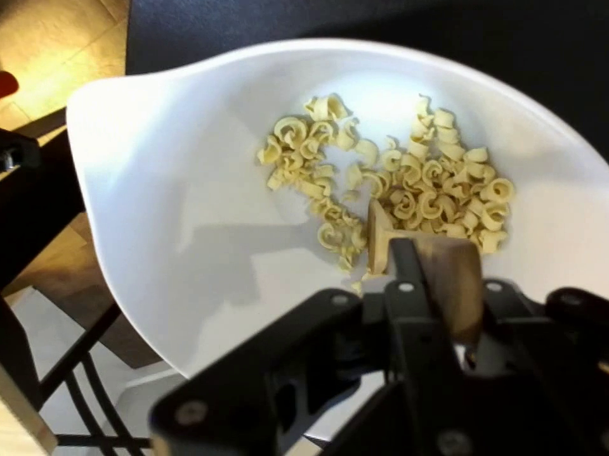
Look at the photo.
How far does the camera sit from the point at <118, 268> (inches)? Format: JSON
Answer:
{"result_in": 10.9}
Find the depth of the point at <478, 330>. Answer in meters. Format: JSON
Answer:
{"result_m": 0.119}
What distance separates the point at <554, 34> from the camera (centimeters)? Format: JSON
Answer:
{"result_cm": 29.1}
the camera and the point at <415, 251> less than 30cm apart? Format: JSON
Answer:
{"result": true}
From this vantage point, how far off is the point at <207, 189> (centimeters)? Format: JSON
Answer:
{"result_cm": 32.5}
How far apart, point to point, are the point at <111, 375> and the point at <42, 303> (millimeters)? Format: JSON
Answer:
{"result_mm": 407}
